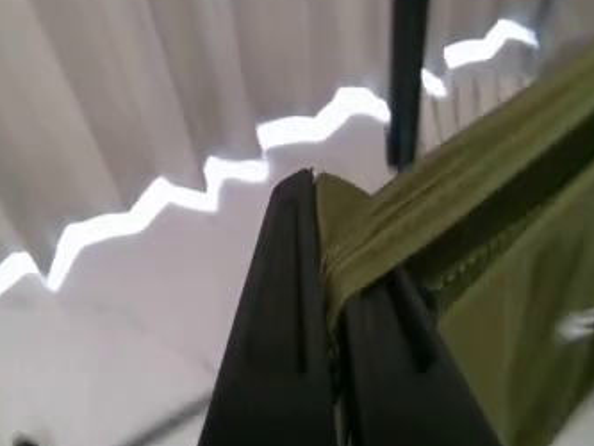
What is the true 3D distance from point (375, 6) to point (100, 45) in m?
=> 0.7
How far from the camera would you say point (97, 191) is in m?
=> 1.4
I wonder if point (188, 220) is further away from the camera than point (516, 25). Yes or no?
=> no
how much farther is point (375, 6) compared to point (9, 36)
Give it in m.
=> 0.4
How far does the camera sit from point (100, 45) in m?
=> 1.2
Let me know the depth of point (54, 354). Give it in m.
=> 1.2
